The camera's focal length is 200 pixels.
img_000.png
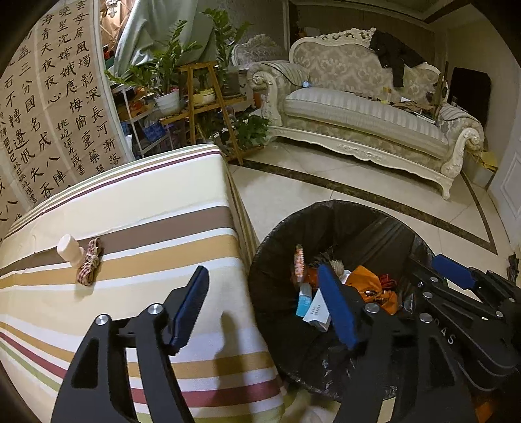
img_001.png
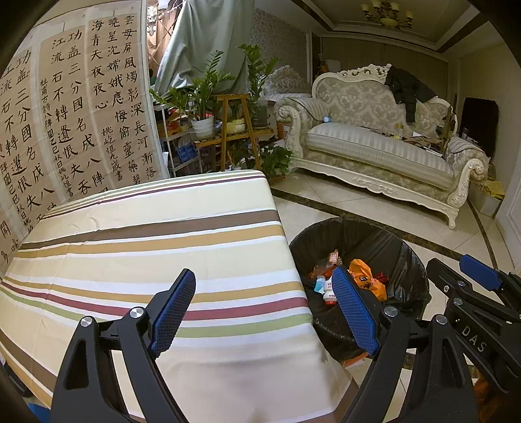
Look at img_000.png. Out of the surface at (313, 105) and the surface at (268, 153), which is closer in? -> The surface at (313, 105).
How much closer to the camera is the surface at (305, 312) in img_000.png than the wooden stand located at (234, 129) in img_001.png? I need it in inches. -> 38.4 inches.
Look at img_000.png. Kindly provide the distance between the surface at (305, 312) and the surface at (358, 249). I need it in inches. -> 5.8 inches.
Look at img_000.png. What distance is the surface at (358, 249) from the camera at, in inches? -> 12.0 inches.
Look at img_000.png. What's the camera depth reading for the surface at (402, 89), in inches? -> 45.1 inches.
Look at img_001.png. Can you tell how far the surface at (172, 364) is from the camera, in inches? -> 5.3 inches.
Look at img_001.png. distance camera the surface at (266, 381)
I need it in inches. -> 4.9 inches.
